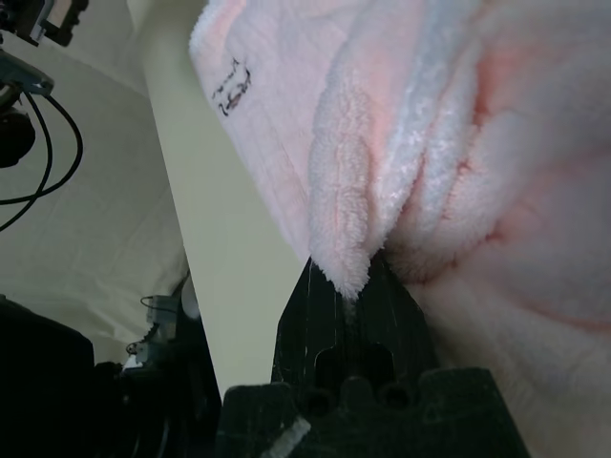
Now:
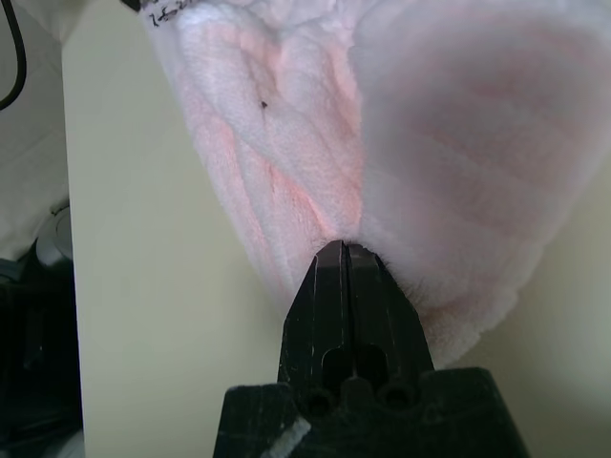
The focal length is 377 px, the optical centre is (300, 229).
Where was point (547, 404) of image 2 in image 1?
out of view
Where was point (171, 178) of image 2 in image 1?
[266, 289]
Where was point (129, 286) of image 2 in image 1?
hidden
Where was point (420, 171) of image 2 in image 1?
[519, 295]
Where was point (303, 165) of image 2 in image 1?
hidden
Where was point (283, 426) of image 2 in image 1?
on the gripper
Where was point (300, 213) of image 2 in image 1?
hidden
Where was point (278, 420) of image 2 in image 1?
on the gripper
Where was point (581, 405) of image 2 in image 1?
out of view
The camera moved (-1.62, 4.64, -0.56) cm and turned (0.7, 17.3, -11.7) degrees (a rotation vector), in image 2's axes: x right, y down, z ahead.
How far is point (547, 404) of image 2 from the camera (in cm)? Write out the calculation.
Match in image 1: out of view, so can't triangulate
Depth ~ 10.3 cm
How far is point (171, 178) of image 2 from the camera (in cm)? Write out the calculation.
Match in image 1: (266, 289)
Lens distortion: small
Corrected for the turn = (266, 289) rotated by (-0.7, -17.3, 11.7) degrees = (131, 278)
Shift in y = 278 - 178 = 100 px
Pixels from centre = 278 - 229 = 49 px
Depth = (focal length * move down - pixels from centre * move ahead) / shift = (377 * 4.64 - 49 * (-0.56)) / 100 = (1749.28 - (-27.44)) / 100 = 1776.72 / 100 = 17.8 cm
